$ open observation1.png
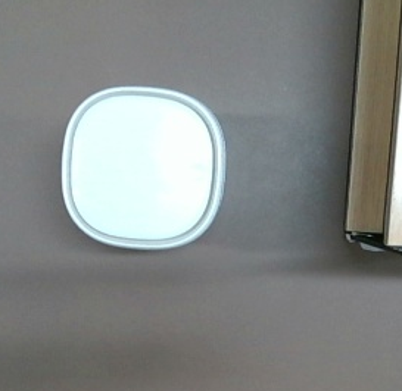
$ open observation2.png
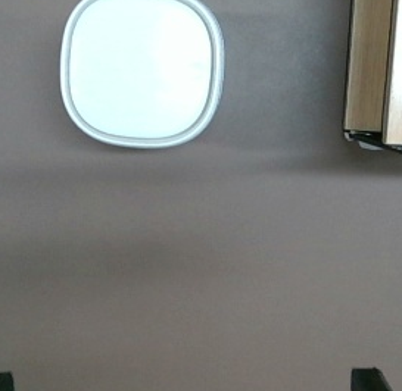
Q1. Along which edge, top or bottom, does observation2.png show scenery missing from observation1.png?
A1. bottom

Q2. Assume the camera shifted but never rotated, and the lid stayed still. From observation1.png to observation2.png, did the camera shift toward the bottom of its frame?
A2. yes

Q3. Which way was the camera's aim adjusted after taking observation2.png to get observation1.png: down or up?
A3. up

